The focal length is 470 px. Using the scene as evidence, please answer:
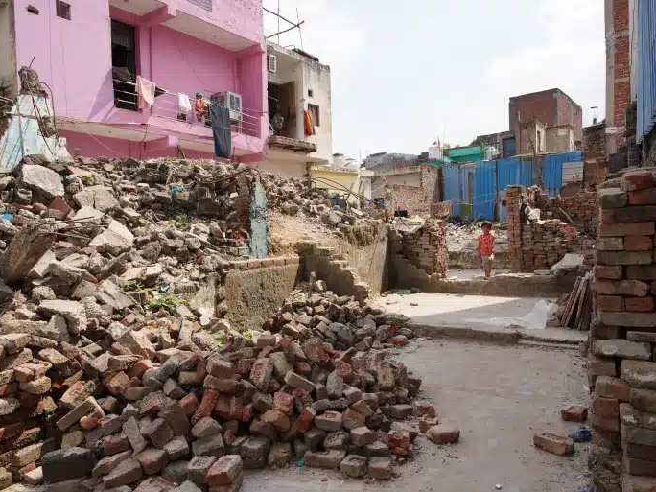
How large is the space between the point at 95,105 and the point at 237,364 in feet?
36.9

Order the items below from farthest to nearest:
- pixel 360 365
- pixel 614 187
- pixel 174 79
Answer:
pixel 174 79 → pixel 360 365 → pixel 614 187

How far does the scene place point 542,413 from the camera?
4484 millimetres

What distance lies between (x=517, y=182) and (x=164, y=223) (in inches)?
725

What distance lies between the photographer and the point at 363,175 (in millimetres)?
26410

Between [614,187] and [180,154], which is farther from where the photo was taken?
[180,154]

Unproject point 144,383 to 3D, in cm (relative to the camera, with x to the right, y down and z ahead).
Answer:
(-174, 129, 435)

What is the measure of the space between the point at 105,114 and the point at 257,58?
272 inches

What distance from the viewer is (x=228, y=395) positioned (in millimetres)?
4016

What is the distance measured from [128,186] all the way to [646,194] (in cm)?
818

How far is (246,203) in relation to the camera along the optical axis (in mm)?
8579

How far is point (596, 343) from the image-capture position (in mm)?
2904

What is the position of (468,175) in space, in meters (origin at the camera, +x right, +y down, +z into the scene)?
(6.93, -3.51, 23.31)

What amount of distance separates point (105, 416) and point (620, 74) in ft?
57.8

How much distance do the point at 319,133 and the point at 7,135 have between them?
14.6 meters

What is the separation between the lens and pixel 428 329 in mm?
7455

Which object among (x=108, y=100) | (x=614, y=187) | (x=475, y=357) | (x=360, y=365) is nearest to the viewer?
(x=614, y=187)

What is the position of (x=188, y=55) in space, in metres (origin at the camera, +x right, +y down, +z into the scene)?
(-4.83, -6.59, 15.97)

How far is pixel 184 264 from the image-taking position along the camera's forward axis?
710 cm

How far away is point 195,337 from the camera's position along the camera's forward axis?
5458mm

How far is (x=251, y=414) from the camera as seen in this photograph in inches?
156

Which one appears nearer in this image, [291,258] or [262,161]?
[291,258]

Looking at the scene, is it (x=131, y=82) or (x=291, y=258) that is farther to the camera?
(x=131, y=82)
